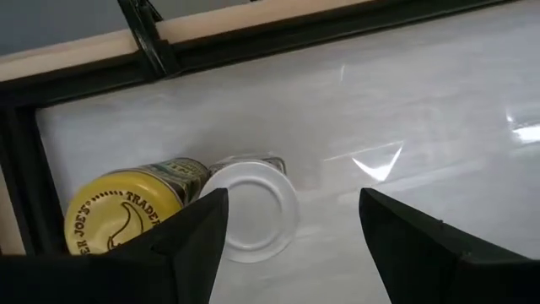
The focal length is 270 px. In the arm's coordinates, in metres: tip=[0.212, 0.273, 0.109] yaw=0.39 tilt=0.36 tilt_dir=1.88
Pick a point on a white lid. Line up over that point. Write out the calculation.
White lid: at (263, 201)
Going straight down, the gripper lands at: (294, 197)
Gap right in the image: about -0.013 m
Gap up in the image: about -0.001 m
Image right, in the arm's axes = (cos(yaw), sin(yaw)) = (cos(0.39), sin(0.39)) = (0.925, 0.380)
Image up, in the arm's axes = (-sin(yaw), cos(yaw)) = (-0.380, 0.925)
Move = gap right * image right + gap up * image up = -0.013 * (0.925, 0.380) + (-0.001) * (-0.380, 0.925) = (-0.012, -0.006) m
New position = tip + move = (0.212, 0.273) + (-0.012, -0.006) = (0.200, 0.267) m
Distance to move = sqrt((-0.012)^2 + (-0.006)^2) = 0.013 m
Lined up already (within 0.02 m)? 0.013 < 0.02, so yes
